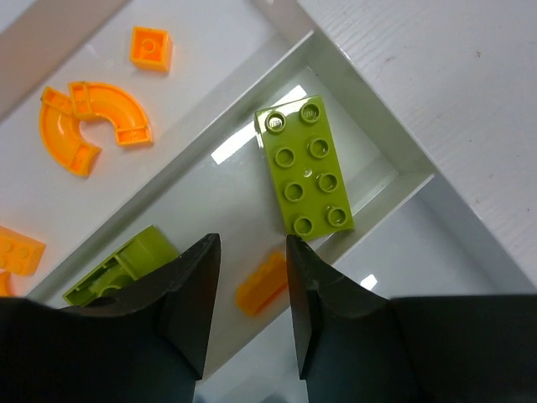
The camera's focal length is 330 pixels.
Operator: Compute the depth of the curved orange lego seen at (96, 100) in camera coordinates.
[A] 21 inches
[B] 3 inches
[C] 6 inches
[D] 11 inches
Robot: [C] 6 inches
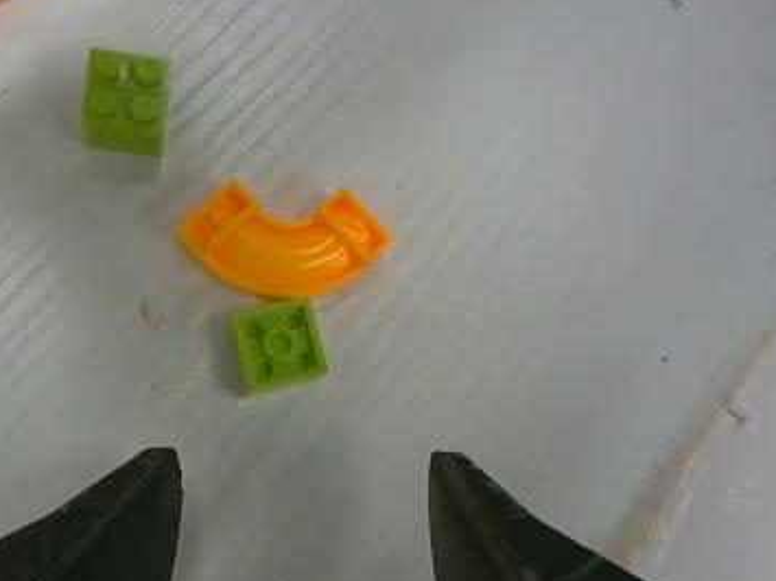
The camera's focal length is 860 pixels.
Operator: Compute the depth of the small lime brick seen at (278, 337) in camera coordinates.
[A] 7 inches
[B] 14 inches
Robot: [A] 7 inches
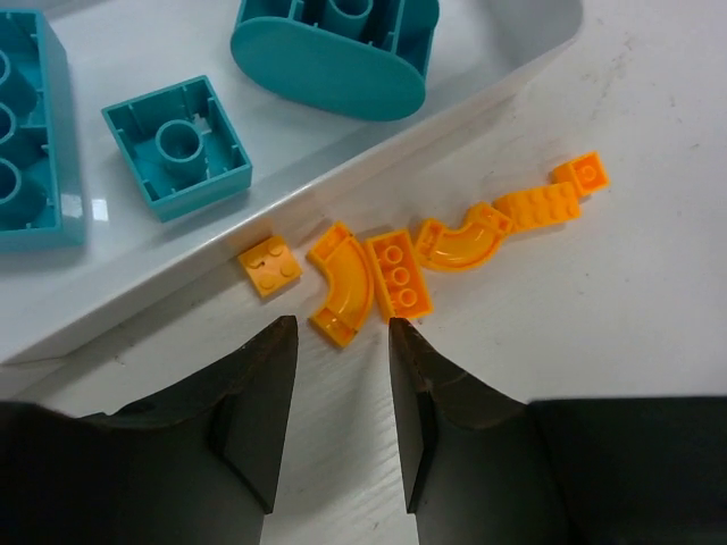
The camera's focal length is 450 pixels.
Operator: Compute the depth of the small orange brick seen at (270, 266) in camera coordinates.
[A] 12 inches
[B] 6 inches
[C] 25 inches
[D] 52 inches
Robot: [B] 6 inches
